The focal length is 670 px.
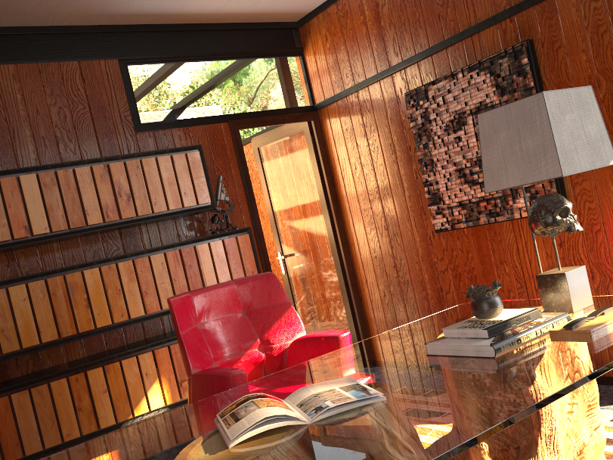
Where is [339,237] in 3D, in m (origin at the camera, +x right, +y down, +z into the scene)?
(0.24, 0.06, 4.87)

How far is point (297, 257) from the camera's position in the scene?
5249mm

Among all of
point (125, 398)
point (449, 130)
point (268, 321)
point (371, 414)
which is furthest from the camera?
point (449, 130)

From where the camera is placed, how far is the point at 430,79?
3.97 metres

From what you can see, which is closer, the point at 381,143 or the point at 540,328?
the point at 540,328

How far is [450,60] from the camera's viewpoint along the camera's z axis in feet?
12.5

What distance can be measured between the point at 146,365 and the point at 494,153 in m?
2.26

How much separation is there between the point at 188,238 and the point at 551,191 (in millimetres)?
2161

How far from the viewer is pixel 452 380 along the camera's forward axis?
176 centimetres

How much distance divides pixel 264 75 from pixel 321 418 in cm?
343

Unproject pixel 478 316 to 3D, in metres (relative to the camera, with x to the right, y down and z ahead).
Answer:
(0.55, 0.28, 2.13)

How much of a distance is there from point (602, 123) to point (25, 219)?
2.69 meters

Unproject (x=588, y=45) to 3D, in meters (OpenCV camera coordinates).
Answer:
(1.31, -0.86, 3.15)

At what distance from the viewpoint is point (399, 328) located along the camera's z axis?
2703 mm

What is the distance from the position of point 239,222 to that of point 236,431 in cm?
285

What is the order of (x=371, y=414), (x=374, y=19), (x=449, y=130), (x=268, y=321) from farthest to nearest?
(x=374, y=19), (x=449, y=130), (x=268, y=321), (x=371, y=414)

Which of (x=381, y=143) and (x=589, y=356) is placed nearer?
(x=589, y=356)

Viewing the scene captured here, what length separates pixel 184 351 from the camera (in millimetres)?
2791

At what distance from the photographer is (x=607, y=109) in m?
3.13

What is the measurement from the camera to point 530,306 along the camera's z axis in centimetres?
253

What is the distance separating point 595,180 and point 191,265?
2.20 meters

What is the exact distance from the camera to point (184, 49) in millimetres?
4370

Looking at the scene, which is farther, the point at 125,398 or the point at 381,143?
the point at 381,143
